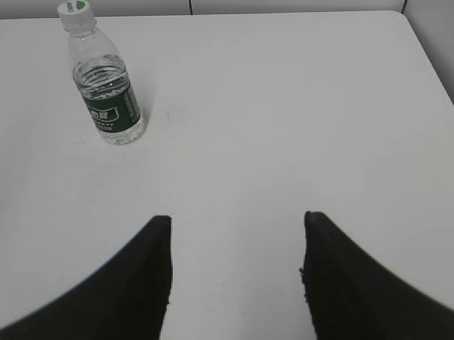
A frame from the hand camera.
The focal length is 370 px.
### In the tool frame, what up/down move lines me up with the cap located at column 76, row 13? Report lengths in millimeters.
61 up

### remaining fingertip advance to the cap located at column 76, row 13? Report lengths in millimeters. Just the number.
258

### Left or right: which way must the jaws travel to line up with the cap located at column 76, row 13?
left

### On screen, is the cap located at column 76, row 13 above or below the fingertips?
above

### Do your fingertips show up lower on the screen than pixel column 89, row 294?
no

